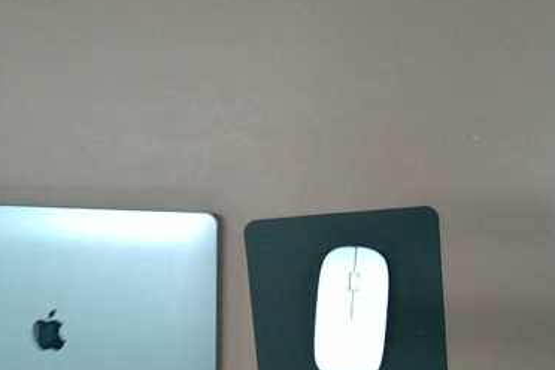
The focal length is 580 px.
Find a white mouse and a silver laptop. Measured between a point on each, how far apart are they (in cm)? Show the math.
White mouse: pixel (355, 278), depth ~ 47.9 cm
Silver laptop: pixel (44, 323), depth ~ 50.7 cm
Gap in the image plane ~ 27.5 cm
Depth gap = 50.7 - 47.9 = 2.8 cm
Total distance = sqrt(gap in the image plane**2 + depth gap**2) = sqrt(27.5**2 + 2.8**2) = 27.6 cm
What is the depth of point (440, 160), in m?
0.476
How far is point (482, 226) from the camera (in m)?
0.480
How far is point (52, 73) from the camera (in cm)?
48.9
